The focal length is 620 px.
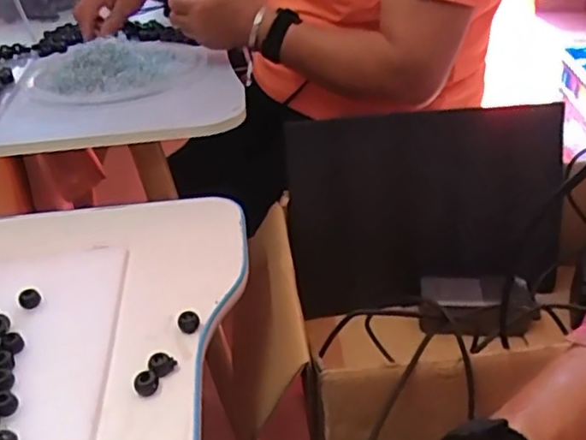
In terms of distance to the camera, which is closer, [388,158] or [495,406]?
[495,406]

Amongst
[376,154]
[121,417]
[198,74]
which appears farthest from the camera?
[198,74]

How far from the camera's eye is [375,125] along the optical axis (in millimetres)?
737

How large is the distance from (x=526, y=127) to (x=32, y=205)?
1166mm

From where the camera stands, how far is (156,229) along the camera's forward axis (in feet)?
2.105

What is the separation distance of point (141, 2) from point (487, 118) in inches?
22.86

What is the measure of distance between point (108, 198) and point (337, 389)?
1136mm

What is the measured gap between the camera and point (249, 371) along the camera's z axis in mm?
645

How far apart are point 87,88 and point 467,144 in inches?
18.56

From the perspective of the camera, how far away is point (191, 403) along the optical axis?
45.2 cm

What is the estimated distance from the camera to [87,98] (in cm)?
74.7

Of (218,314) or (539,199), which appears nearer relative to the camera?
(218,314)

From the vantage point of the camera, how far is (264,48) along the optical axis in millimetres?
820

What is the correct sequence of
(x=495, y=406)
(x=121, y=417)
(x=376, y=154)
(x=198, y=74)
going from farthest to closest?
(x=198, y=74) → (x=376, y=154) → (x=495, y=406) → (x=121, y=417)

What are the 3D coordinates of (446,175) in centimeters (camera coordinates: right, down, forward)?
(19.0, -5.5, 76.6)

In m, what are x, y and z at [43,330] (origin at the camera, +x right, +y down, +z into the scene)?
(-0.209, 0.093, 0.519)

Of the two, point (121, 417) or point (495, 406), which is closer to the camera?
point (121, 417)

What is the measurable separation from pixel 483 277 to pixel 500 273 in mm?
22

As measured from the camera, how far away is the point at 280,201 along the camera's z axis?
74.9 centimetres

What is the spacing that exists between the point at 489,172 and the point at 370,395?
1.210 feet

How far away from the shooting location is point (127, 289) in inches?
22.15

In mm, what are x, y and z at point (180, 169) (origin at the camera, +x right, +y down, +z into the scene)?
(-163, -72, 899)

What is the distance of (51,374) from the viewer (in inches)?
18.81
